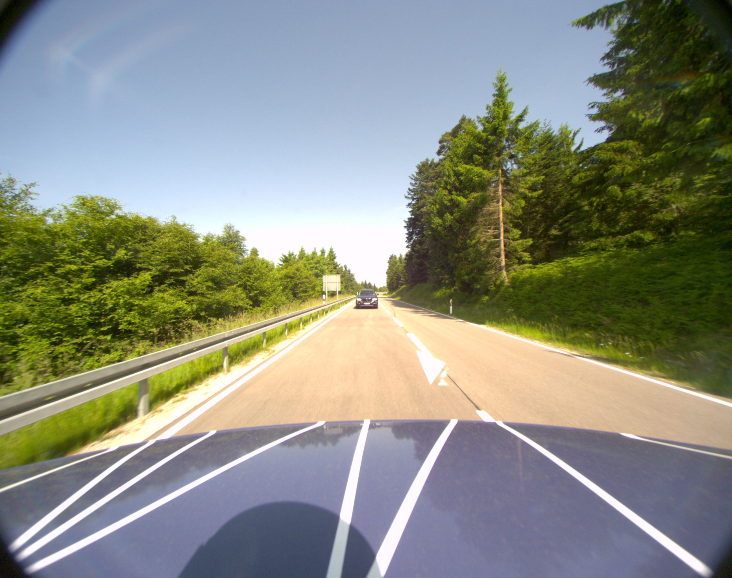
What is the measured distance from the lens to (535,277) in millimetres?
15377

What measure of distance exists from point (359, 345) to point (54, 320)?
35.0ft

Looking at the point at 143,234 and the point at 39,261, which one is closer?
the point at 39,261

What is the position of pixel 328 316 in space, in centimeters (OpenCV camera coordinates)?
(-261, 165, 1720)

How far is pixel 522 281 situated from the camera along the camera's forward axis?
49.5ft

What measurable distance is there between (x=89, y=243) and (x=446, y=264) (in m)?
23.4

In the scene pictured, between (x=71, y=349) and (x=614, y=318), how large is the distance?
67.8ft

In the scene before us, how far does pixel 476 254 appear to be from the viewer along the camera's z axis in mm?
16993

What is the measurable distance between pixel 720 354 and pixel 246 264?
23.8 m

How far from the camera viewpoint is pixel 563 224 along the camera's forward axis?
2282cm

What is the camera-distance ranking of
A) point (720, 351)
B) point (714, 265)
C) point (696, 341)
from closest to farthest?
1. point (720, 351)
2. point (696, 341)
3. point (714, 265)

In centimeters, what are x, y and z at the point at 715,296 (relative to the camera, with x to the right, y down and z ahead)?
(911, 12, 673)

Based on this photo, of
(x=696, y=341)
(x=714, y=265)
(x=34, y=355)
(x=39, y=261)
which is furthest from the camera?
(x=39, y=261)

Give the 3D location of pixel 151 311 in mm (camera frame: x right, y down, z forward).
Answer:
(-8223, 736, 9798)

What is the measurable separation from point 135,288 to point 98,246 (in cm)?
299

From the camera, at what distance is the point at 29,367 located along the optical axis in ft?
24.1

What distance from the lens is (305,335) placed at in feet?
32.9

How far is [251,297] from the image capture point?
21.2m

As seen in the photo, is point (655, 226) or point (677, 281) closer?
point (677, 281)

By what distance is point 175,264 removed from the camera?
14.1 m

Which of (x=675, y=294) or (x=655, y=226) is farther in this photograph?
(x=655, y=226)

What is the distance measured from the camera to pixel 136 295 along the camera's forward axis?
11406mm

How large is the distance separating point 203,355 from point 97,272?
975 centimetres
